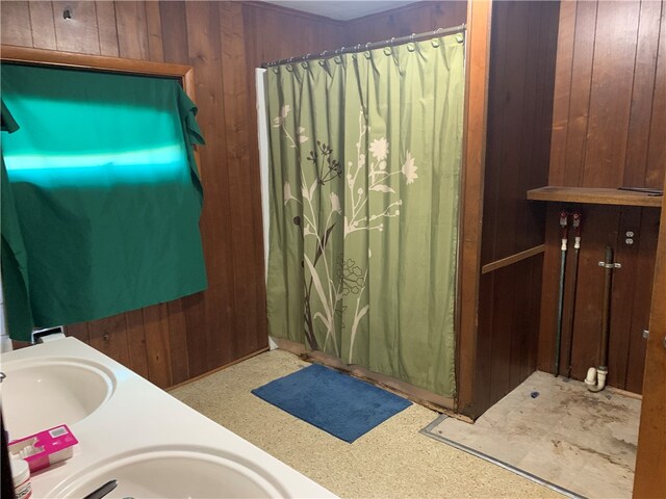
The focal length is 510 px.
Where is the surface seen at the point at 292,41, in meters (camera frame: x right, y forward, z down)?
(-0.27, 3.44, -1.40)

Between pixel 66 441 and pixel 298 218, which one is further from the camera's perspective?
pixel 298 218

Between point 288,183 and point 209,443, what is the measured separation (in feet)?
7.65

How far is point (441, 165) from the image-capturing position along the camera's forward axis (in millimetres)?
2561

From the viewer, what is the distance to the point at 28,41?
2297 millimetres

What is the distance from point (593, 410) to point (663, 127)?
1.52m

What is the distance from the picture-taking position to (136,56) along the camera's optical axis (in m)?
2.68

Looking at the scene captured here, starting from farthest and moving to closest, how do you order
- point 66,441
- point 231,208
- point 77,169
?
point 231,208 > point 77,169 > point 66,441

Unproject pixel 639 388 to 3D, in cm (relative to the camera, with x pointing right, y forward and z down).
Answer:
(172, 287, 78)

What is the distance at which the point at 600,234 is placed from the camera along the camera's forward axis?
2924 millimetres

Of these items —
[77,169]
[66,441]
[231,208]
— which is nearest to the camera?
[66,441]

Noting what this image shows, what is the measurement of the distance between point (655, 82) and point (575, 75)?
0.41 meters

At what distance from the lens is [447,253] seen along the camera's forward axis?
2.61 meters

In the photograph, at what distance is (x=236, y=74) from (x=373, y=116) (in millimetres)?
970

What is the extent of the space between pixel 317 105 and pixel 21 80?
1.51 m

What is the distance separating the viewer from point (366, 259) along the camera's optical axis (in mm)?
2982

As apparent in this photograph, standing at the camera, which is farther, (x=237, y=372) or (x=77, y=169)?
(x=237, y=372)

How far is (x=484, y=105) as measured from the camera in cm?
237

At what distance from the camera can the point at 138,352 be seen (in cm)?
292

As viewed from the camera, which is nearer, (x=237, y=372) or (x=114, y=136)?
(x=114, y=136)

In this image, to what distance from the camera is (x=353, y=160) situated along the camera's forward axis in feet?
9.55

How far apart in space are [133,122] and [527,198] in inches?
84.7

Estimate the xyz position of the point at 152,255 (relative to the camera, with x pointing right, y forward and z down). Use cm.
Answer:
(-99, 281, 3)
